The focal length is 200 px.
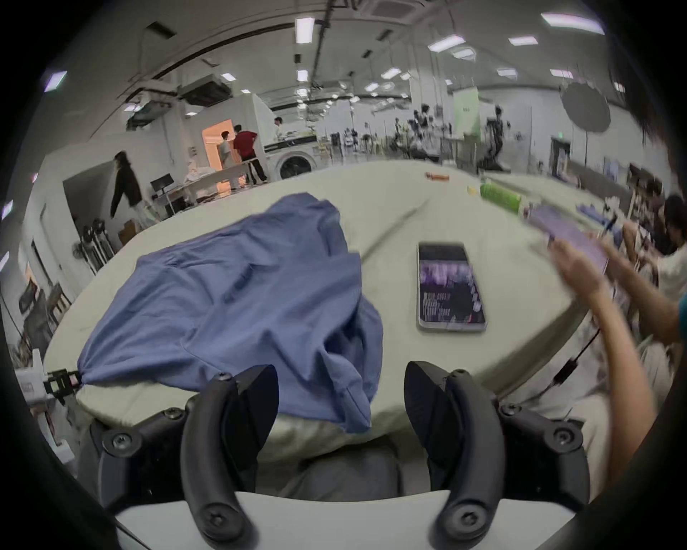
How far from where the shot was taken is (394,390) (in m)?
0.145

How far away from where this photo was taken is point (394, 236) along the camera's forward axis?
33.5cm

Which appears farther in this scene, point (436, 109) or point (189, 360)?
point (436, 109)

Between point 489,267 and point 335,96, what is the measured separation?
843.8cm

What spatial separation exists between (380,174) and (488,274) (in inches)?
27.17

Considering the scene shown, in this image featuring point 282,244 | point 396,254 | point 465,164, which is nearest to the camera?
point 396,254

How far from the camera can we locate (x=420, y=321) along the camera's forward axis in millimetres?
188

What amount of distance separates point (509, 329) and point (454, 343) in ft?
0.222

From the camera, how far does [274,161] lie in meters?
1.899

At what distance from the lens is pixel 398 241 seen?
0.320 m

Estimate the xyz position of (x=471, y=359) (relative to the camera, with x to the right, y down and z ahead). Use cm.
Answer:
(11.5, 7.5, 14.9)

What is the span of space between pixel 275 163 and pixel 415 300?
225.9 cm

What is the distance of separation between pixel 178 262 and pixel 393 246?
1.509ft

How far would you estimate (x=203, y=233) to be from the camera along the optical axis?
522 mm

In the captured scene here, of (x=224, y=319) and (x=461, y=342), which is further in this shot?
(x=224, y=319)

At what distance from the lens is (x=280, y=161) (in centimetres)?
192.3

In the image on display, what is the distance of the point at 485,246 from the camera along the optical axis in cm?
27.4

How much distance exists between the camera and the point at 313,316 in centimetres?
21.1

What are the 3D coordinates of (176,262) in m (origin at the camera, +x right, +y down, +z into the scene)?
(-0.384, -0.030, 0.365)

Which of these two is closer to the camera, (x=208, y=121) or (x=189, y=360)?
(x=189, y=360)

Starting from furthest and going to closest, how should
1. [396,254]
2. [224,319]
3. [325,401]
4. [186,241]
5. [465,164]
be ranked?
1. [465,164]
2. [186,241]
3. [396,254]
4. [224,319]
5. [325,401]

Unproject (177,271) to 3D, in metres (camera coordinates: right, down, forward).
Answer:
(-0.348, -0.008, 0.333)

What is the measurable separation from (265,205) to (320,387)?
1.998 ft
